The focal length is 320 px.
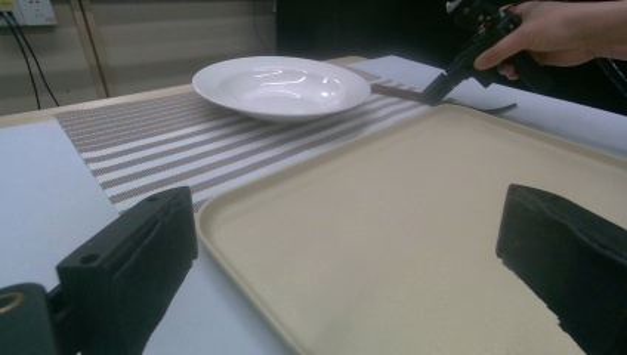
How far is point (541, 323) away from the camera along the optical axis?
17.6 cm

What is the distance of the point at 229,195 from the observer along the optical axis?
0.238 m

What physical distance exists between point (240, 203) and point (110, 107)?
0.250 metres

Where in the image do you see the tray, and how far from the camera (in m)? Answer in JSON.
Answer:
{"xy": [414, 222], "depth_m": 0.240}

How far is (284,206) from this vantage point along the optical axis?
0.799ft

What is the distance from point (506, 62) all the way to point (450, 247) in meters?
0.288

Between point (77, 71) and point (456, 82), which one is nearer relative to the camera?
point (456, 82)

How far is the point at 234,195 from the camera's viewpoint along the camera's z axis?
24.1cm

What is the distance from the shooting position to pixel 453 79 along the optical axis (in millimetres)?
416

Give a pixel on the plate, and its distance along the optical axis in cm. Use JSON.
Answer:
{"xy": [281, 85], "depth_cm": 45.0}

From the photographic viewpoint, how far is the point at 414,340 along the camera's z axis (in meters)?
0.163

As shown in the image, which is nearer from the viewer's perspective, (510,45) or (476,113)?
(510,45)

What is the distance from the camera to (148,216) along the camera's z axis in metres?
0.071

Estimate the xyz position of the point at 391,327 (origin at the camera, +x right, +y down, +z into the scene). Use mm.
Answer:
(41, 79, 168)

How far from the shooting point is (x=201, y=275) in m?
0.191

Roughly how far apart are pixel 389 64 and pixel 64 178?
0.559 metres

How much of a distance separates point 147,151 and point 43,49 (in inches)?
48.32

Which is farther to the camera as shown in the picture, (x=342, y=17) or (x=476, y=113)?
(x=342, y=17)

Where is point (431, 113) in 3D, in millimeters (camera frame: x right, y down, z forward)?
(148, -81, 404)
